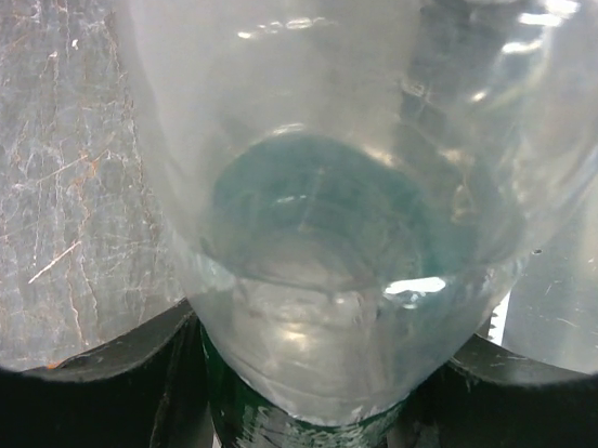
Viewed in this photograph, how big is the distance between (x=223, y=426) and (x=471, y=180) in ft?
1.22

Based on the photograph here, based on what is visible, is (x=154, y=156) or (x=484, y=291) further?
(x=154, y=156)

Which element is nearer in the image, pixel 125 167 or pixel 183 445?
pixel 183 445

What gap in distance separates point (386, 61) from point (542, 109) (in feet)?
0.54

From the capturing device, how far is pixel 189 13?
1.415ft

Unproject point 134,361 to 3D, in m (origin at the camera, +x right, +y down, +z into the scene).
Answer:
(-0.028, 0.024, 0.073)

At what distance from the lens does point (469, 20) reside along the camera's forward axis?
1.360ft

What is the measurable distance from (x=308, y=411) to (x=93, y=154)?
427mm

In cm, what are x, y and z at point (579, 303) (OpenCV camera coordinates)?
(26.6, 7.6, 39.5)

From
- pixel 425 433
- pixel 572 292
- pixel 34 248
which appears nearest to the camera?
pixel 425 433

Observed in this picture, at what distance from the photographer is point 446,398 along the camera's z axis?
7.4 cm

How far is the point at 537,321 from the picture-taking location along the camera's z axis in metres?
0.40

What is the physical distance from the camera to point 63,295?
1.412ft

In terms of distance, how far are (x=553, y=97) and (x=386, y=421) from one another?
0.43m

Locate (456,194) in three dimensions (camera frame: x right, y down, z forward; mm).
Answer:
(154, -29, 412)

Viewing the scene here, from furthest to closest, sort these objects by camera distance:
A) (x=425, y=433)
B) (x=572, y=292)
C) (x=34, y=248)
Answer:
(x=34, y=248) → (x=572, y=292) → (x=425, y=433)

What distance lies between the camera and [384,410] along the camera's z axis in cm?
8.8

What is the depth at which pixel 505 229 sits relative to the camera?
0.41 metres

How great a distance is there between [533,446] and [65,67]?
1.708 feet

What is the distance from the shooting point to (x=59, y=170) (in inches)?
17.35

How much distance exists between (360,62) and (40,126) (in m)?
0.34

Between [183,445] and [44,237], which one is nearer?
[183,445]

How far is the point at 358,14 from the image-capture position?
1.388 ft
